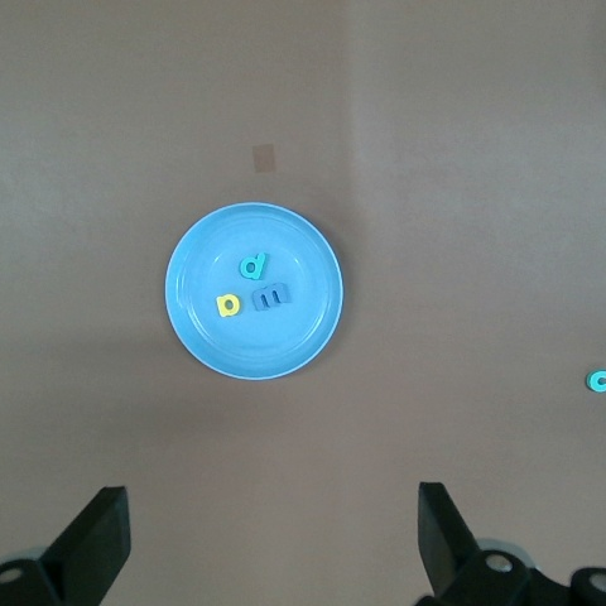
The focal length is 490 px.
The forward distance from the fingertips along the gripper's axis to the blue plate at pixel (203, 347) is 402 mm.
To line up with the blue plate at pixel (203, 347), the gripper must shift left.
